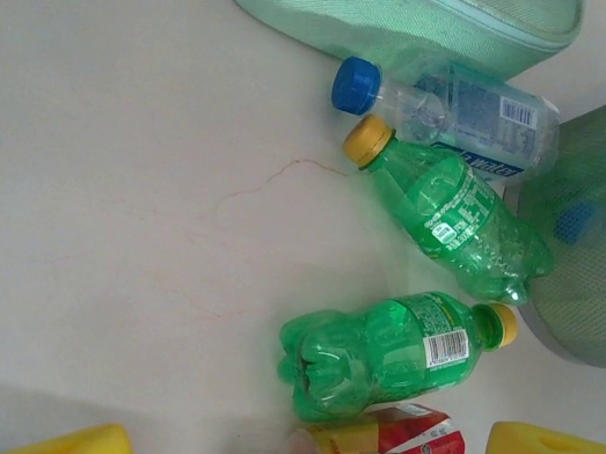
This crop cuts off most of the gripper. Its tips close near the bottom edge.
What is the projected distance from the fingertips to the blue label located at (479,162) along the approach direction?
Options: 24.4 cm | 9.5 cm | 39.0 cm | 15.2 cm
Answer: 24.4 cm
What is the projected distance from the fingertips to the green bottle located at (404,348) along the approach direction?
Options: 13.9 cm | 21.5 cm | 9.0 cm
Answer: 13.9 cm
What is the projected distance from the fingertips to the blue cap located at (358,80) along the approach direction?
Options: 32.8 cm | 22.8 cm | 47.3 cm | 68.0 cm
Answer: 22.8 cm
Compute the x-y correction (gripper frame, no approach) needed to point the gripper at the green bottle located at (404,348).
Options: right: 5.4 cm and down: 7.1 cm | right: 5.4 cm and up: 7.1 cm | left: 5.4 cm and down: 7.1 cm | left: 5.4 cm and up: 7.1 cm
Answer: right: 5.4 cm and down: 7.1 cm
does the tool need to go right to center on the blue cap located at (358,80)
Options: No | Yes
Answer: Yes
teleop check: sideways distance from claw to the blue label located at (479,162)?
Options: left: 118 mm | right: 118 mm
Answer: right: 118 mm
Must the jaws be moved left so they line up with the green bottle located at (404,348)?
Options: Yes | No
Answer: No
